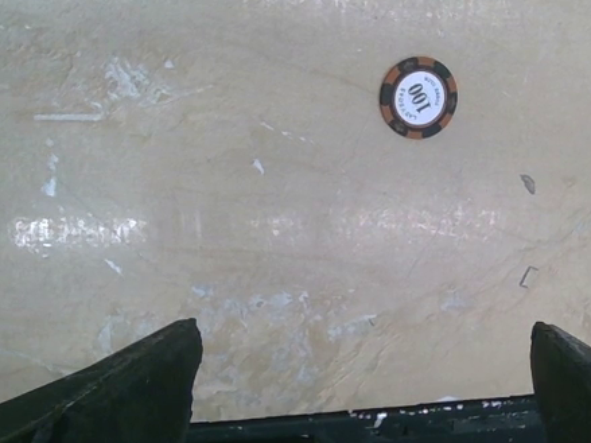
[INFO] d(the surface at (579, 275), the surface at (12, 338)) (mm): 306
[INFO] distance between the surface at (107, 224) and the surface at (144, 51) (mm): 79
[INFO] spatial distance the surface at (80, 2) to the surface at (524, 160) (mm): 222
[INFO] the surface at (80, 2) distance from viewpoint (mm): 252
[INFO] nearer item, the surface at (107, 224) vs the surface at (579, 275): surface at (107, 224)
[INFO] viewer distance to the surface at (12, 338) (mm): 293
[INFO] nearer the camera, the surface at (144, 51) or the surface at (524, 160): surface at (144, 51)
